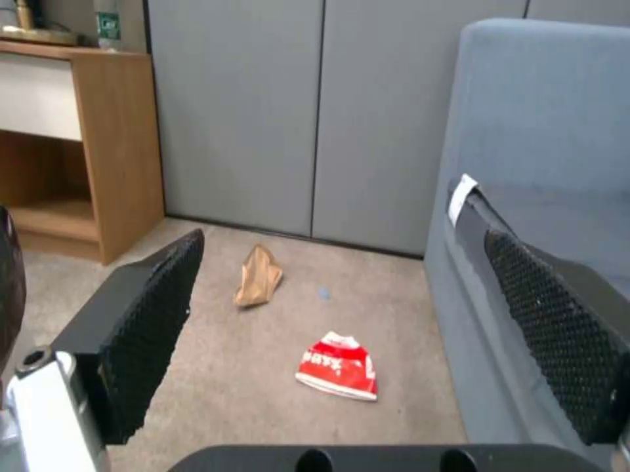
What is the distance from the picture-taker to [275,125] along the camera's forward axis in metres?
1.119

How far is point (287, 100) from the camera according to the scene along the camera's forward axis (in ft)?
3.578

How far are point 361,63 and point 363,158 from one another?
9.04 inches

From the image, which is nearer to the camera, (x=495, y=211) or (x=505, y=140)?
(x=495, y=211)

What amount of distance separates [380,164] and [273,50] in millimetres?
452

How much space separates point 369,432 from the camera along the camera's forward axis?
23.76 inches

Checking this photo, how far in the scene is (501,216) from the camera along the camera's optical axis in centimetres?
58.1

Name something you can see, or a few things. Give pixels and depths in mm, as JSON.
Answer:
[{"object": "tan paper bag", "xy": [259, 275], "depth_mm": 948}, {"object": "sofa", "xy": [538, 131], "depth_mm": 825}, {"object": "red-and-white packet", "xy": [338, 366], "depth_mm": 697}]

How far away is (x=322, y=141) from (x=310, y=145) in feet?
0.149

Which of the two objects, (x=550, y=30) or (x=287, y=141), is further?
(x=287, y=141)

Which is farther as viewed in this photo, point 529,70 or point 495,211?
point 529,70

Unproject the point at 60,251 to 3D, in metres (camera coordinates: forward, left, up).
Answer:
(0.987, 0.789, -0.059)

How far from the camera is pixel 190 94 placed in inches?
44.18

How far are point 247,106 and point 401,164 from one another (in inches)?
21.58

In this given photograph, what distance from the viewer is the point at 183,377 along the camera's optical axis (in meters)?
0.667

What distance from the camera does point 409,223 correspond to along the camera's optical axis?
1.159m

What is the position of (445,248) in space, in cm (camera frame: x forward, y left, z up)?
(82.6, -33.0, -4.2)

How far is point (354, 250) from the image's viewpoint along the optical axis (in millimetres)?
1198
